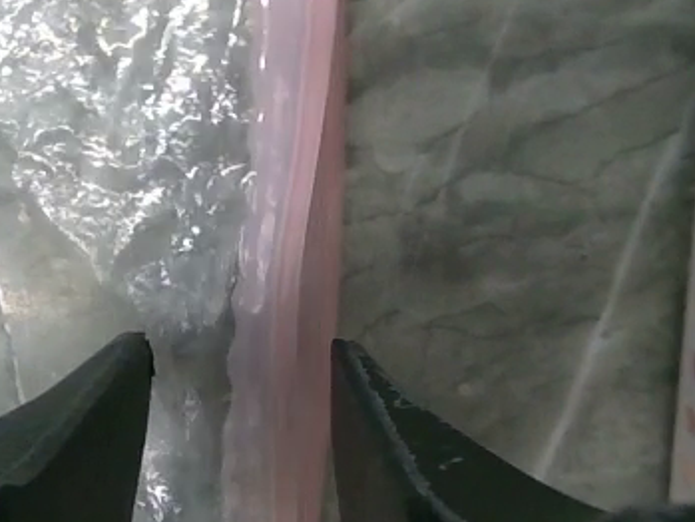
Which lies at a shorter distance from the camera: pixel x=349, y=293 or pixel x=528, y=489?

Pixel x=528, y=489

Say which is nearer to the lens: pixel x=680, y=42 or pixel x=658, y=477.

Pixel x=680, y=42

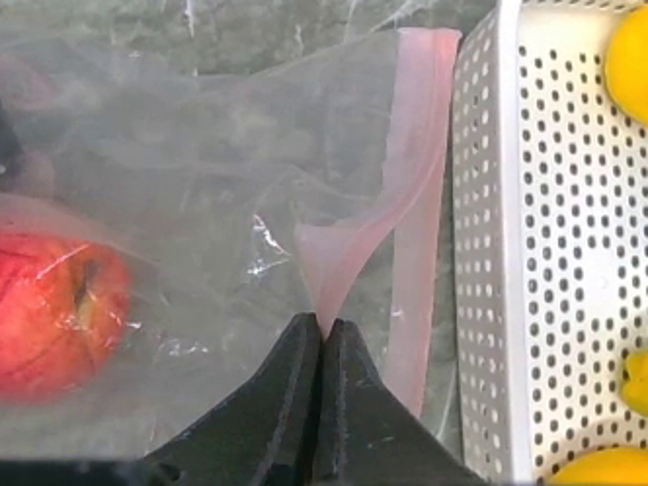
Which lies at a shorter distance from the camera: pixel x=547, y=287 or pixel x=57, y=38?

Pixel x=57, y=38

